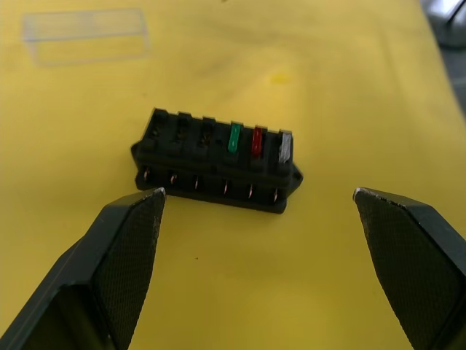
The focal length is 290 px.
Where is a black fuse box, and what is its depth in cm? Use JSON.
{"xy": [206, 160], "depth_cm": 15.4}
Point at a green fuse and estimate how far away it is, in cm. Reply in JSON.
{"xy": [235, 127], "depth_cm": 15.9}
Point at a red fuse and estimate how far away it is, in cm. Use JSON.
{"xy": [256, 149], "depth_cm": 15.3}
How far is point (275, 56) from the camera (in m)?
0.253
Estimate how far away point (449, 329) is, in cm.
6.0
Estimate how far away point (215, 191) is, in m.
0.165
